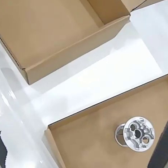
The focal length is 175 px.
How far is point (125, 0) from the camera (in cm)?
31.5
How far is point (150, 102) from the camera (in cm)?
36.7
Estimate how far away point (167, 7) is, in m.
1.26
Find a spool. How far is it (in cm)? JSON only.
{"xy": [136, 139], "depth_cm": 28.3}
